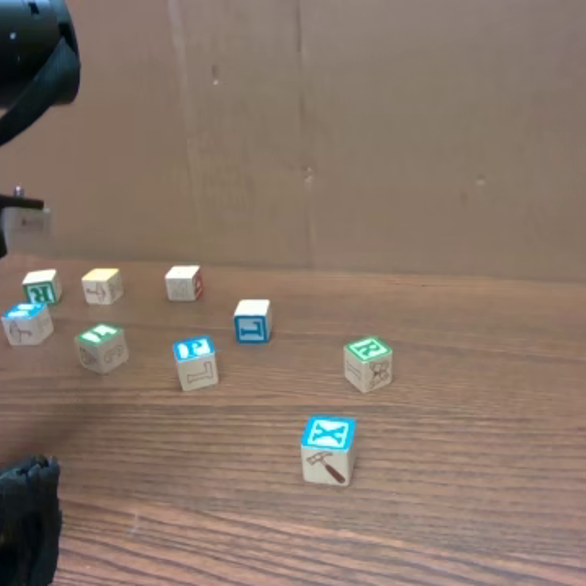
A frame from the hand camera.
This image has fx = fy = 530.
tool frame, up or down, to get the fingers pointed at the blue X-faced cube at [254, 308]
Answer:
Down.
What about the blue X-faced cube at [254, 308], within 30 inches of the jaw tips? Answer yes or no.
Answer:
Yes.
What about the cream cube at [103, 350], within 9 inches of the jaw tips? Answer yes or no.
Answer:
No.
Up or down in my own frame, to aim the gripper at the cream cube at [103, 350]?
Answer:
Down.
